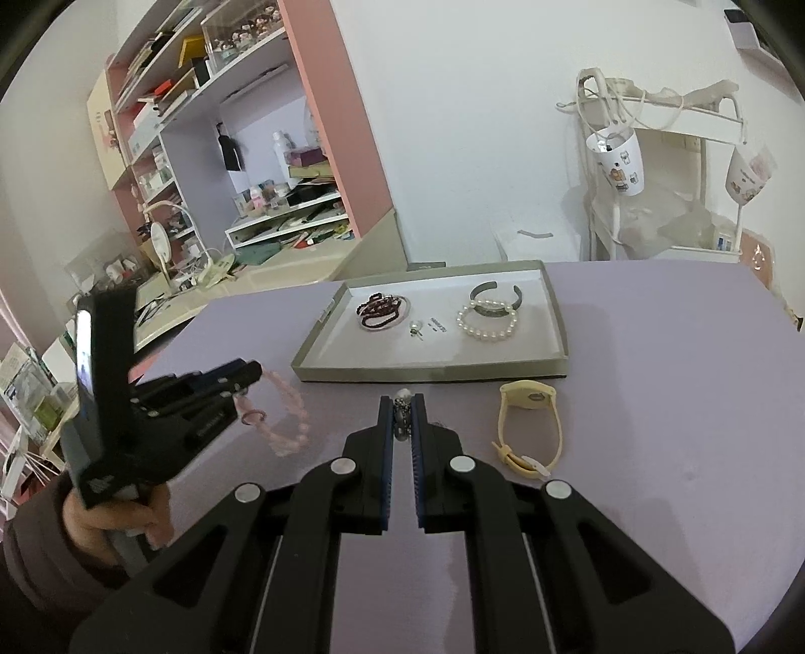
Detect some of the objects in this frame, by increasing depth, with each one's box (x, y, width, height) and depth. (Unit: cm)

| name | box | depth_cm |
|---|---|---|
| yellow wristband | [492, 380, 71, 99] | 22.9 |
| pearl bracelet | [456, 300, 62, 42] | 32.5 |
| white cup | [586, 126, 59, 70] | 34.6 |
| white rectangular tray | [292, 261, 276, 122] | 34.8 |
| white bottle | [273, 131, 27, 59] | 78.4 |
| white metal rack | [226, 191, 120, 59] | 90.3 |

